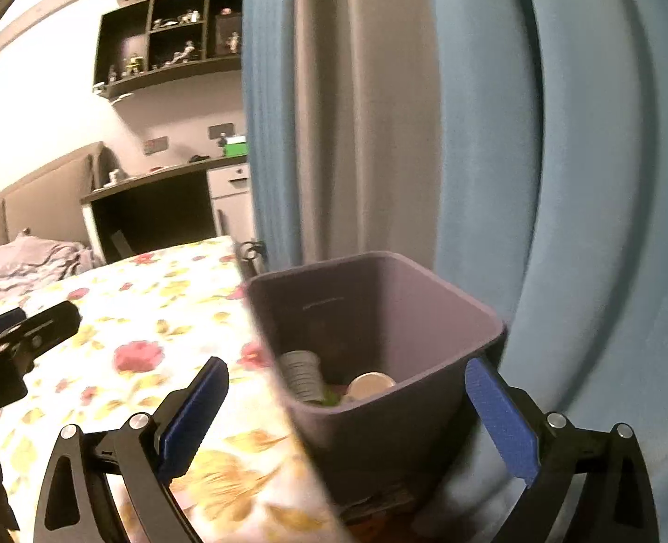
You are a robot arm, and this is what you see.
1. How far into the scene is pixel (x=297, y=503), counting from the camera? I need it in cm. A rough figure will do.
15 centimetres.
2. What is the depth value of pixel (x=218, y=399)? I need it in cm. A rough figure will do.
Roughly 9 centimetres.
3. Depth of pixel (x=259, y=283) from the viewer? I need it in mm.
It's roughly 355 millimetres from the lens.
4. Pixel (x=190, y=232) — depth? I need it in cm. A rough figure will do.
Estimated at 152 centimetres.
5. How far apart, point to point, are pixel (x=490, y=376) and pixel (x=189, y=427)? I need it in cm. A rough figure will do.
Estimated: 10 centimetres.
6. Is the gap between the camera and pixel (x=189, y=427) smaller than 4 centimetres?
No
